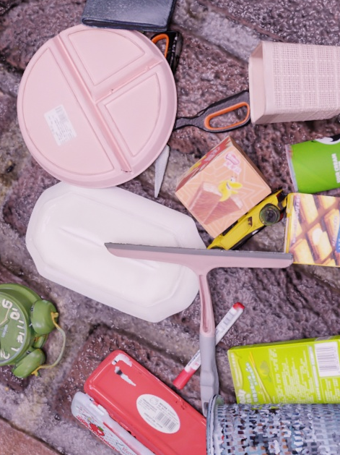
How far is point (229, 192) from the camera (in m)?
0.809
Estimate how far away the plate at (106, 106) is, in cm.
89.5
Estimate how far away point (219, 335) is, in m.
0.896
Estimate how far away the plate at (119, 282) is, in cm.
91.2
